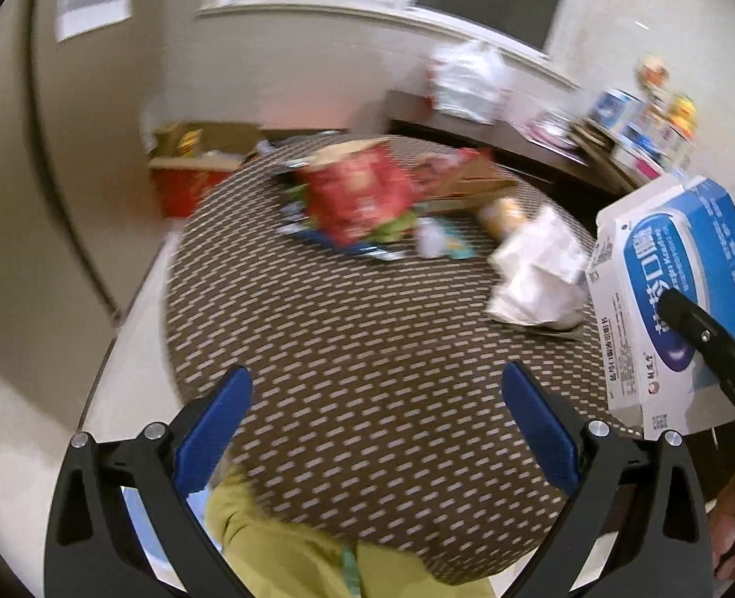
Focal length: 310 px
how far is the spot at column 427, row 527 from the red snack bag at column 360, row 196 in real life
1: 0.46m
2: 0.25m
2
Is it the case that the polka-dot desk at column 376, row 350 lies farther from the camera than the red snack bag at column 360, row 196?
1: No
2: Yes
1
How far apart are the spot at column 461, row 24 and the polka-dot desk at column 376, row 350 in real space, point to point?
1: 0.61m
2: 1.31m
2
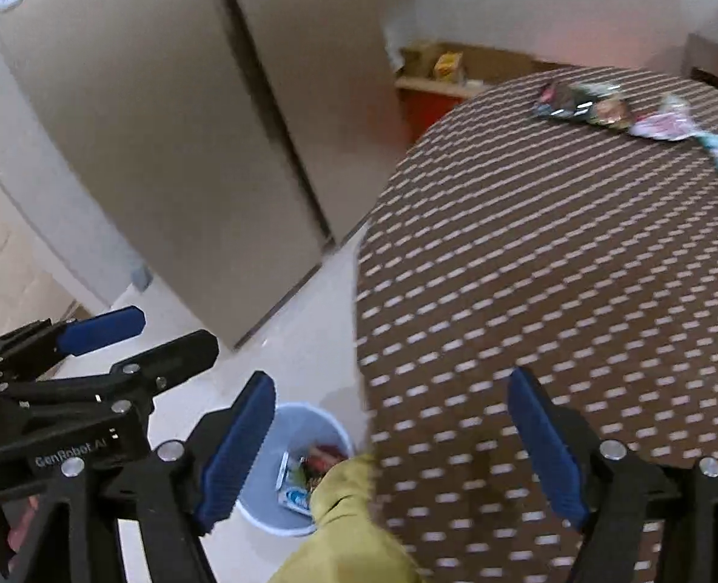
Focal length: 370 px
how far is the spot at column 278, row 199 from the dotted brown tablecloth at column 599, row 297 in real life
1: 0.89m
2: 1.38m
1
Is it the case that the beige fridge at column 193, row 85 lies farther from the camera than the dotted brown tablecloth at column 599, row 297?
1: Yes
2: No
1
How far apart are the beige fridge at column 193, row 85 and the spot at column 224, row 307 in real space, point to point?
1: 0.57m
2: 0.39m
1
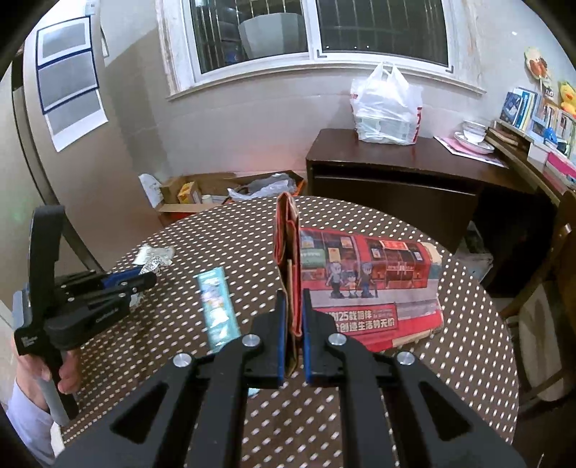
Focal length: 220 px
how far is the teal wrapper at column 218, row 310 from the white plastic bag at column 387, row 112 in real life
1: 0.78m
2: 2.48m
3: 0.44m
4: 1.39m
1
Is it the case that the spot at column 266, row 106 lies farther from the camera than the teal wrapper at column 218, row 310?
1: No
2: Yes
2
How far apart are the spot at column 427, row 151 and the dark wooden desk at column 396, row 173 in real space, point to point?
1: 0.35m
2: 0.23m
2
